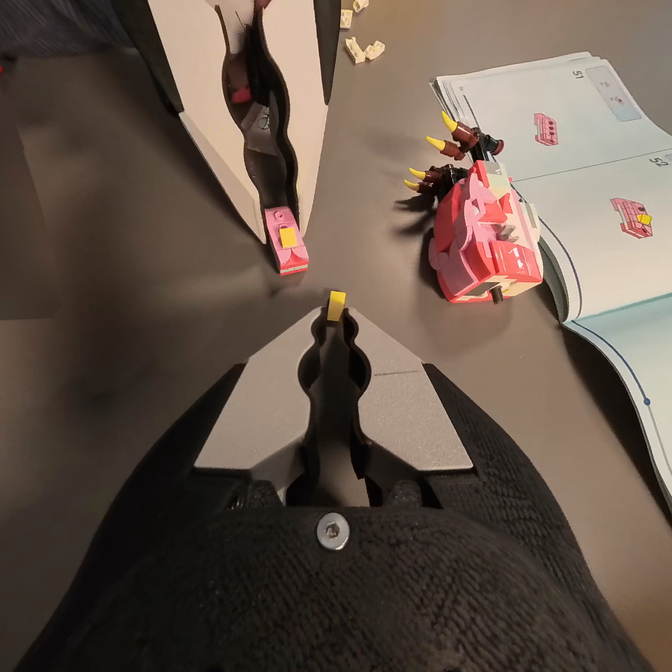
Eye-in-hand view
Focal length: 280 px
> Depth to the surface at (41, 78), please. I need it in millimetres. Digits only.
210
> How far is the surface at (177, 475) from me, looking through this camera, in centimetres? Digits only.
6.3
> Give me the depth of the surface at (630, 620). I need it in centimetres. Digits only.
11.6
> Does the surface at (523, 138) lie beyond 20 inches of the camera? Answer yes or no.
No.
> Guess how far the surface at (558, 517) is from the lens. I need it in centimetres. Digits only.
5.5
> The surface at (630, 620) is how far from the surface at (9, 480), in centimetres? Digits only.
27.8
